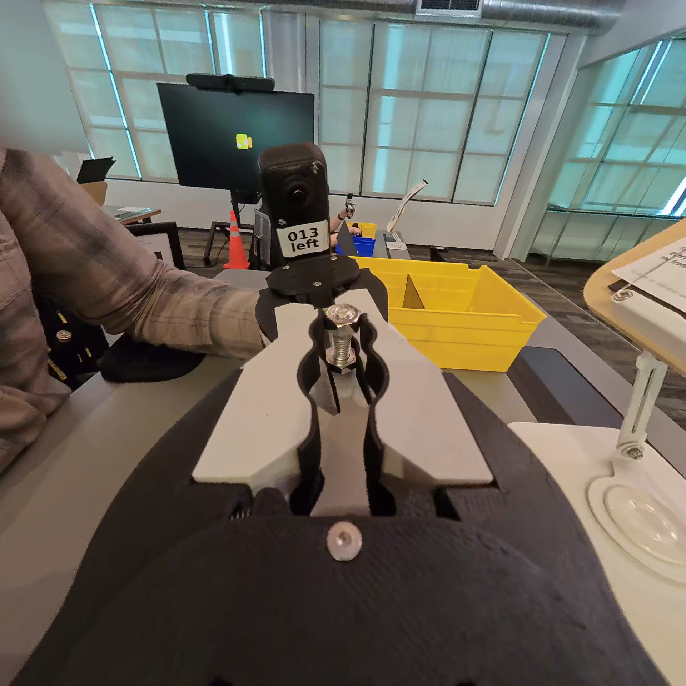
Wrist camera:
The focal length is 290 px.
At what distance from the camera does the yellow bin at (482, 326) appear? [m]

0.38

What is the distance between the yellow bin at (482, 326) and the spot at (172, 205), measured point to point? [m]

5.79

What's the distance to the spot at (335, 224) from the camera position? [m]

2.37

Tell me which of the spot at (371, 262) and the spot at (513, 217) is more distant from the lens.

spot at (513, 217)

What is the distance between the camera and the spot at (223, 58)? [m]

3.91

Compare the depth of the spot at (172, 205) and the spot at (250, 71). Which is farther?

spot at (172, 205)

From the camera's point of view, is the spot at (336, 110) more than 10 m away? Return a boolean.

False

